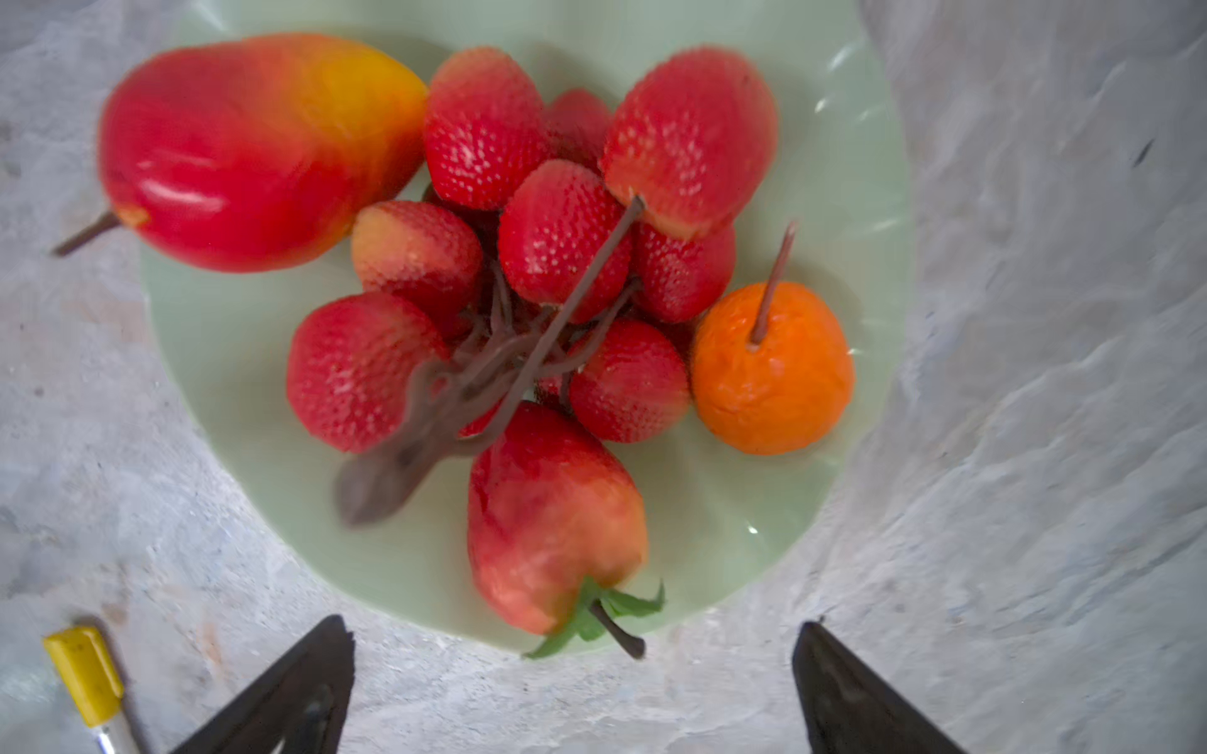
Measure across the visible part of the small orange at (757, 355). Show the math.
True size ≈ 4.3 cm
Edges: (693, 386), (836, 318)
Apparent size = √((836 − 693)² + (386 − 318)²) = 158 px
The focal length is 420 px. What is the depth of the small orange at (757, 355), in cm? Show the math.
Distance from the camera = focal length × true size ÷ apparent size = 420 × 4.3 ÷ 158 = 11.4 cm
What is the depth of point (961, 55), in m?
0.185
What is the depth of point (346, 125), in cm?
10.7
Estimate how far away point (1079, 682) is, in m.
0.226
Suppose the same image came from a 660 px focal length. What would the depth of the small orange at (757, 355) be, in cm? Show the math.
Distance from the camera = focal length × true size ÷ apparent size = 660 × 4.3 ÷ 158 = 18.0 cm
